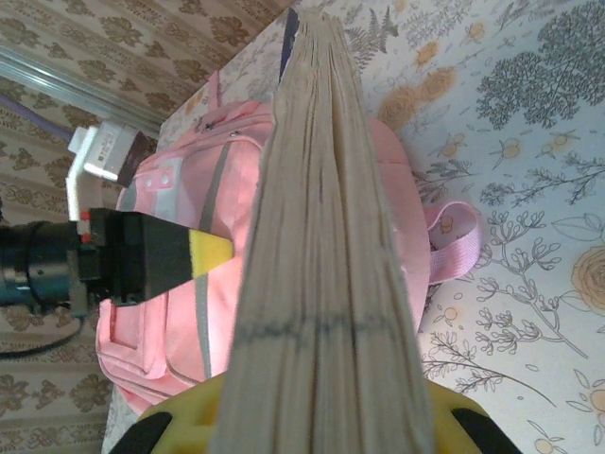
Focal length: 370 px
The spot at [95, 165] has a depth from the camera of 24.4 centimeters.
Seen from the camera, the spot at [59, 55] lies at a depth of 71.6 centimeters.
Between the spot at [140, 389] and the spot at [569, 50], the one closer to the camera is the spot at [569, 50].
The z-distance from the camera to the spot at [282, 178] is 6.8 centimeters.
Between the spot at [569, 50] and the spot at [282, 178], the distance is 28.2 centimeters.
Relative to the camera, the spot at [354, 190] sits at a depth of 6.8 centimeters.
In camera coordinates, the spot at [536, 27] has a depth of 27.0 centimeters.
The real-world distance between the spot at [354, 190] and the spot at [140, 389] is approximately 42.8 centimeters.
